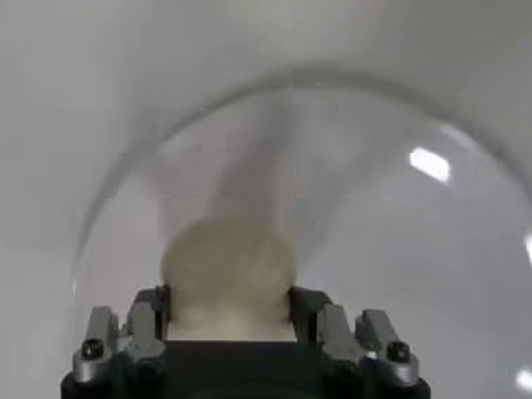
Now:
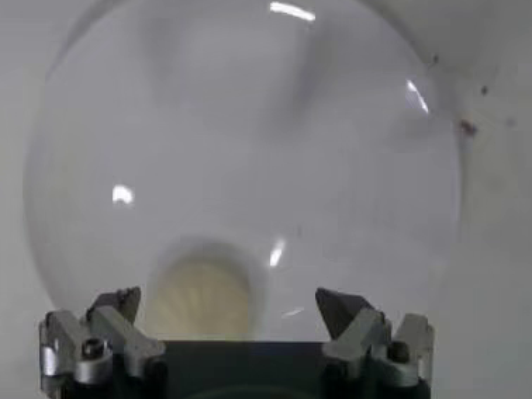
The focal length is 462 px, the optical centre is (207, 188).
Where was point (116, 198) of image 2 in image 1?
hidden
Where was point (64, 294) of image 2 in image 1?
out of view
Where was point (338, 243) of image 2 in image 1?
[437, 377]
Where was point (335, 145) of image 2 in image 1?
[412, 263]
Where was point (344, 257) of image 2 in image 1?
[447, 393]
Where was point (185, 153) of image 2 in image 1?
hidden
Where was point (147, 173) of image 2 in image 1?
hidden
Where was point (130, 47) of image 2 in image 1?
[168, 190]
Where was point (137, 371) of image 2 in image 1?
on the gripper
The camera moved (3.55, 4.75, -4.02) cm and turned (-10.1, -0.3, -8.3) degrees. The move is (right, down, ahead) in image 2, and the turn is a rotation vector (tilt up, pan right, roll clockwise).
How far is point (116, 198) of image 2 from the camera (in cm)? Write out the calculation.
Same point in image 1: hidden, so can't triangulate
Estimated depth ≈ 35.5 cm
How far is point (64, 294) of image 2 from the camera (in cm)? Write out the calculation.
Same point in image 1: out of view, so can't triangulate
Estimated depth ≈ 36.3 cm
